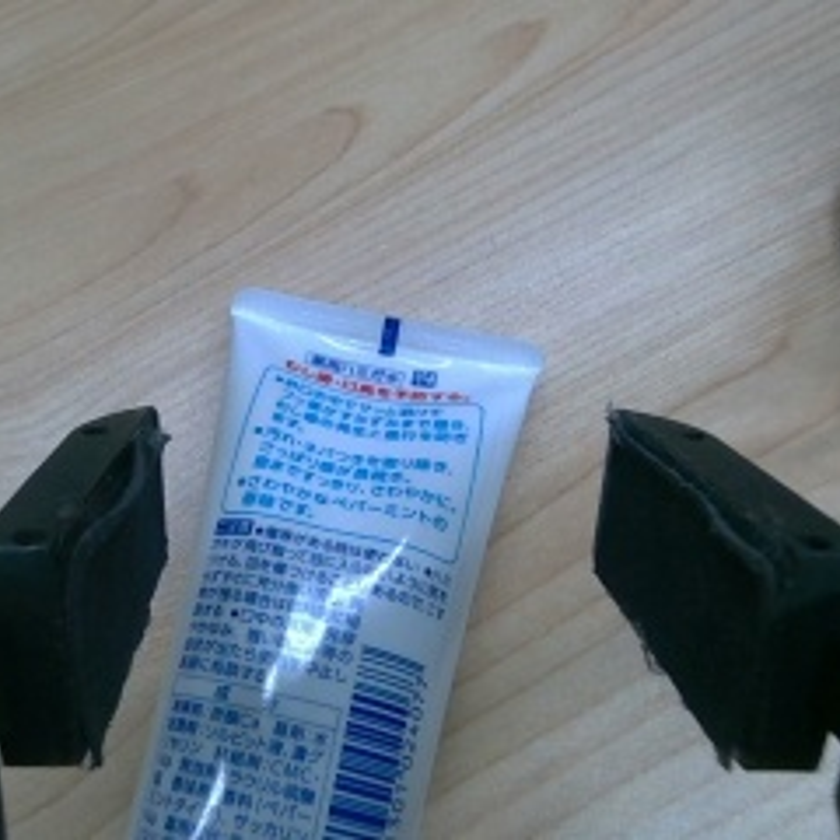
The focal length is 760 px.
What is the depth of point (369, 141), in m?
0.175
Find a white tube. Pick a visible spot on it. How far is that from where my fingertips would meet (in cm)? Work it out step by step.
Where the fingertips would meet: at (376, 471), depth ≈ 11.4 cm
White tube: at (341, 579), depth ≈ 11.7 cm
Forward = object depth - fingertip depth = 11.7 - 11.4 = 0.3 cm
Right of the fingertips ≈ -0.5 cm
Down from the fingertips ≈ 1.7 cm
Total distance = sqrt(forward^2 + right^2 + down^2) = sqrt(0.3^2 + (-0.5)^2 + 1.7^2) = 1.8 cm
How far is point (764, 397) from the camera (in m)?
0.150
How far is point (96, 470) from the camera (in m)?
0.084
